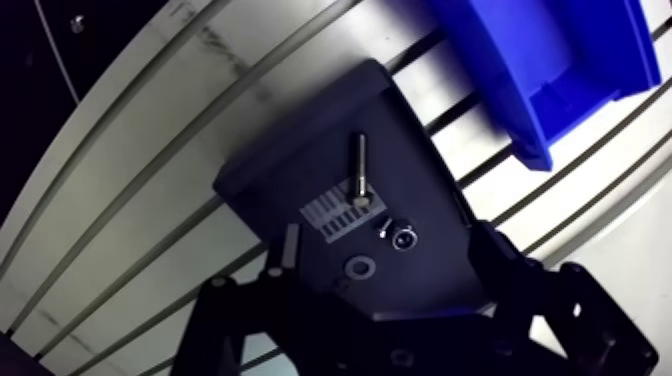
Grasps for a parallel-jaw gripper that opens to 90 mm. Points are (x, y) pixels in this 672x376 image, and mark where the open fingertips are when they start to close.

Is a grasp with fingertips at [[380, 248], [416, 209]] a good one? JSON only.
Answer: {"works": true}

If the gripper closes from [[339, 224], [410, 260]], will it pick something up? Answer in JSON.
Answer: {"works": false, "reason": "slips"}

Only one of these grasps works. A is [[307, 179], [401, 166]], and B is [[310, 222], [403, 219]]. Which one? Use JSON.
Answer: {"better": "A", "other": "misses"}

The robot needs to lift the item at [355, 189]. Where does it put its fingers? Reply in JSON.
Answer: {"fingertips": [[336, 165], [381, 166]]}

